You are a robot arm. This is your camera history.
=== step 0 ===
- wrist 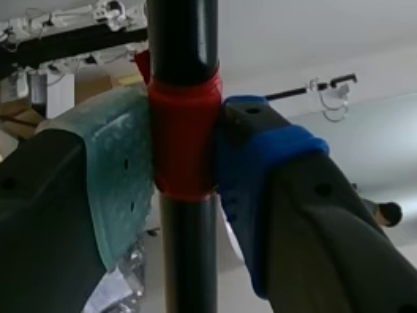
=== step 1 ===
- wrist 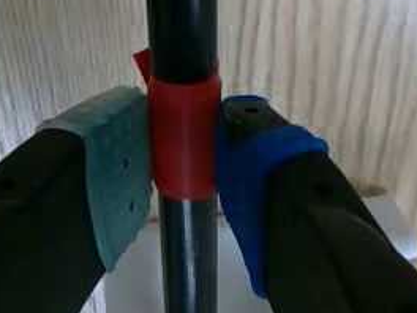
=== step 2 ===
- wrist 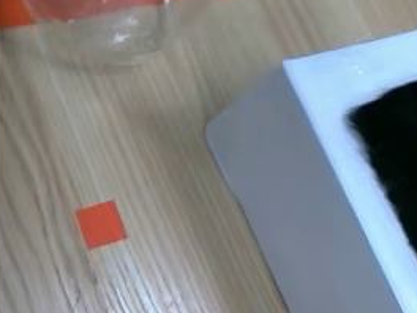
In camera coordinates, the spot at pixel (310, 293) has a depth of 0.30 m.
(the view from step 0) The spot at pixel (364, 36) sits 2.73 m from the camera.
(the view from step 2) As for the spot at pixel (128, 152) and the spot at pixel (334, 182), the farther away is the spot at pixel (128, 152).
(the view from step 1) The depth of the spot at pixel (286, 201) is 0.09 m.
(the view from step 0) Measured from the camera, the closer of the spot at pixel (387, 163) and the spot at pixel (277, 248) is the spot at pixel (277, 248).
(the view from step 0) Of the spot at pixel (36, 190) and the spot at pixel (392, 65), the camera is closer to the spot at pixel (36, 190).
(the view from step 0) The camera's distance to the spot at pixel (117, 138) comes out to 0.10 m.
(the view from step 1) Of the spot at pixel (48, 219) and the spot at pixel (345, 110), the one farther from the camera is the spot at pixel (345, 110).
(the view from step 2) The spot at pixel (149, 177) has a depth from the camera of 0.31 m.
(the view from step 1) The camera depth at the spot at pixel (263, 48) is 0.15 m.
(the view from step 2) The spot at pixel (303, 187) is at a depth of 0.28 m.
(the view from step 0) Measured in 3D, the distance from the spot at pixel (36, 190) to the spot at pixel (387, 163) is 2.98 m.
